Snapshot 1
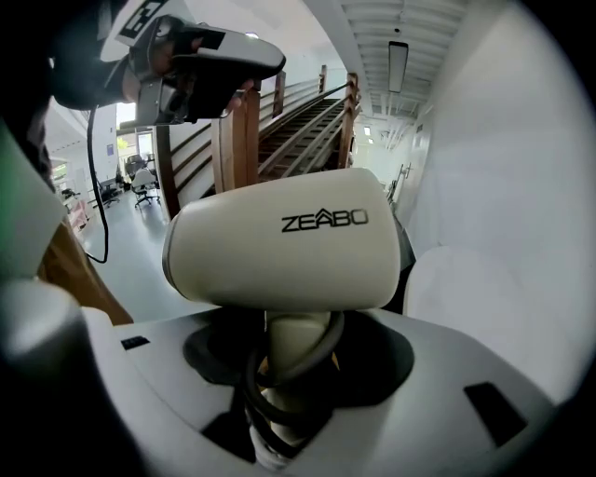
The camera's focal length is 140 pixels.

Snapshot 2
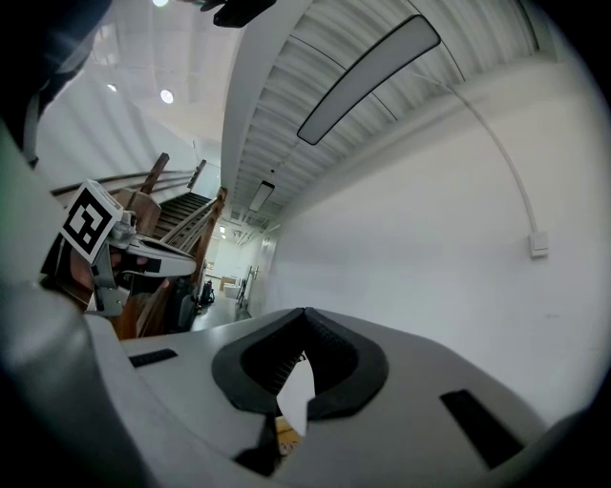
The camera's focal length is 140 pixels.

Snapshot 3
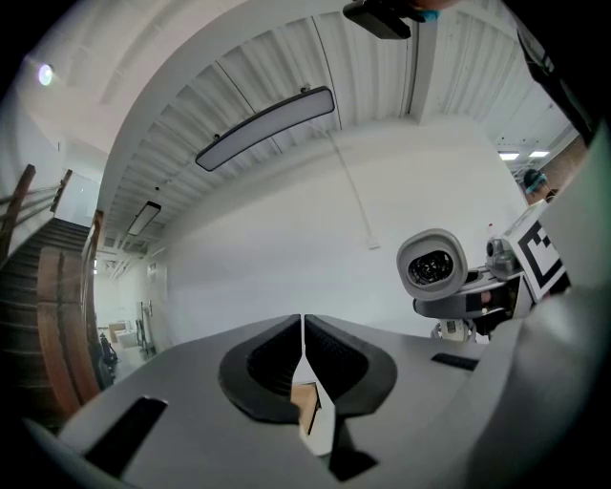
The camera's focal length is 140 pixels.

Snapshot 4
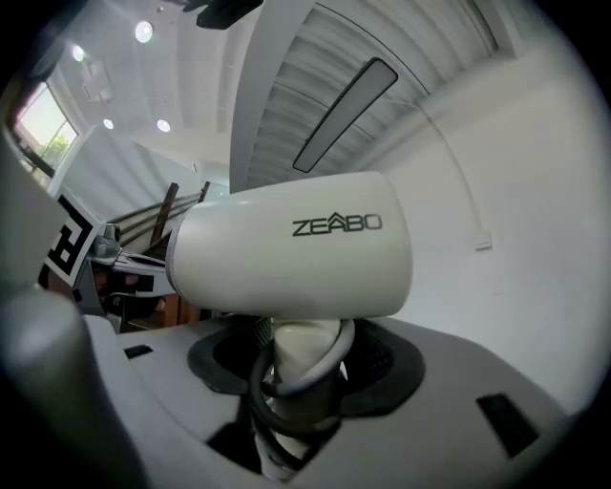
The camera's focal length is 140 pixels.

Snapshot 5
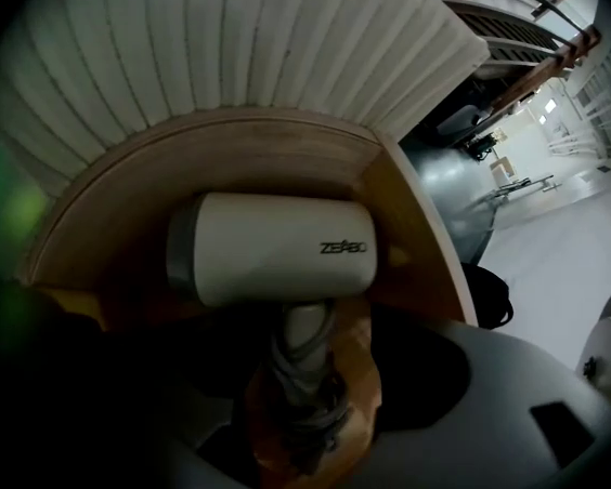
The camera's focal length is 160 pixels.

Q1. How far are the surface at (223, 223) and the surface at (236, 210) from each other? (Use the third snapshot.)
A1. It comes to 24.2 cm.

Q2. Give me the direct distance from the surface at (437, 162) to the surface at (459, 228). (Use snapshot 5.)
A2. About 75.8 cm, straight-line.

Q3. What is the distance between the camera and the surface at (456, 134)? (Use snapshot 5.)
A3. 107.5 cm, roughly.

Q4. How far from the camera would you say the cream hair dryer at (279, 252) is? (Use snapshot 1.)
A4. Its depth is about 5.6 cm.

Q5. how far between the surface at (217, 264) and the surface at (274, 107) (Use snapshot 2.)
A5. Estimated: 462.3 cm.

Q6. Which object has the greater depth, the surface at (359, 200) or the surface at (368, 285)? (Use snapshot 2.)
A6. The farther one is the surface at (359, 200).

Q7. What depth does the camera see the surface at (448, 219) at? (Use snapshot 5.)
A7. The depth is 110.7 cm.

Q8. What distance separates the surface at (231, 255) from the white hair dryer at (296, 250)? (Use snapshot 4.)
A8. Straight line: 2.7 cm.

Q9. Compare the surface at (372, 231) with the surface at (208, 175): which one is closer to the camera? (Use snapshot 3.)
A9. the surface at (372, 231)

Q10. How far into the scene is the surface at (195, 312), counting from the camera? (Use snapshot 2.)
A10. Somewhere near 225.5 cm.

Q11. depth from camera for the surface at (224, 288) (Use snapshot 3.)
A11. Roughly 138.3 cm from the viewpoint.

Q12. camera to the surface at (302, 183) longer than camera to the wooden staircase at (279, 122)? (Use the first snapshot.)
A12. no

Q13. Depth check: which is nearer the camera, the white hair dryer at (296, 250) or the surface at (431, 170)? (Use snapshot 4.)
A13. It looks like the white hair dryer at (296, 250) is nearer.

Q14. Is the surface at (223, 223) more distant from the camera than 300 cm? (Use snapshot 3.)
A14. no

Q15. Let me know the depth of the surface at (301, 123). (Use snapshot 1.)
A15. It's about 236.4 cm away.

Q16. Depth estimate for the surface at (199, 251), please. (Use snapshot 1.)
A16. I'd say 6.2 cm.

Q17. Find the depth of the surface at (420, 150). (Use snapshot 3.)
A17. 99.9 cm or so.

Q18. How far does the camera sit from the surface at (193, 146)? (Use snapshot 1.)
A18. Maybe 135.9 cm.

